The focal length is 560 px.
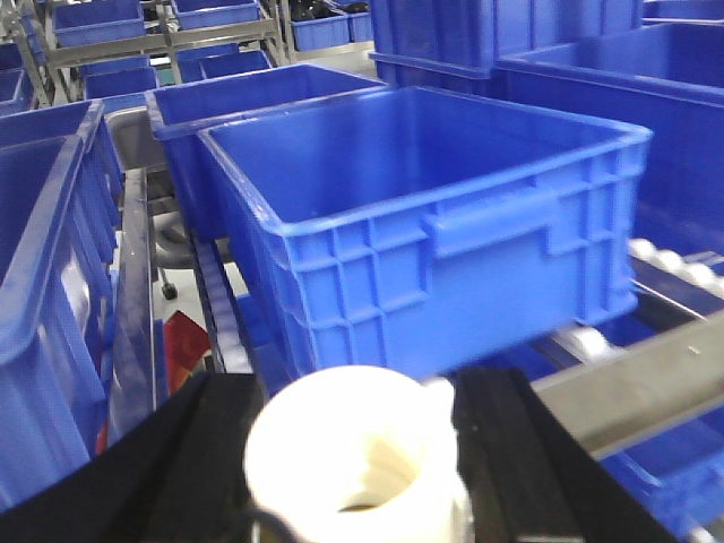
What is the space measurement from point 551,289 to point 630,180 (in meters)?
0.11

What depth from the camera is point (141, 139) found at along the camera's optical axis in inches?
46.36

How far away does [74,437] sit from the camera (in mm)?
348

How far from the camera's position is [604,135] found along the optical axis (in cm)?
50.2

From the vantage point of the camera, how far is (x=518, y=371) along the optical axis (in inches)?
4.38

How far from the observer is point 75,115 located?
1.03 meters

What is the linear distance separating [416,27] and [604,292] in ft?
2.32

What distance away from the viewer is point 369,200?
83.7 centimetres

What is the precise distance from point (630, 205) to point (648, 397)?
157mm

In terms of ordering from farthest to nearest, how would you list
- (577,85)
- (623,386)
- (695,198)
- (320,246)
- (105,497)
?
(577,85)
(695,198)
(623,386)
(320,246)
(105,497)

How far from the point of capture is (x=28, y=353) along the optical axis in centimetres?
31.5

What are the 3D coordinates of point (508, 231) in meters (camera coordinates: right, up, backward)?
(0.117, 0.012, -0.414)

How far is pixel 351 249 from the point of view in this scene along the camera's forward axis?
0.39 m

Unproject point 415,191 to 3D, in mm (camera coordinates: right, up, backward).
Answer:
(100, 85, -856)

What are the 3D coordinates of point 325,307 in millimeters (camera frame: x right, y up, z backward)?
(-18, -43, -400)

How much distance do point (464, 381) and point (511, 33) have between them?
867 mm

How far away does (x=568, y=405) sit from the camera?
420mm

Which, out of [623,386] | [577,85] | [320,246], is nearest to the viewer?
[320,246]

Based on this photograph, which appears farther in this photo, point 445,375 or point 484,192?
point 445,375

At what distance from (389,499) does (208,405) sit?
51 millimetres

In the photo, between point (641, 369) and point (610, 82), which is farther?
point (610, 82)

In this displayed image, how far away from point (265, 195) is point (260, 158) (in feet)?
0.16

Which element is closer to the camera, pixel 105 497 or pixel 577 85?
pixel 105 497
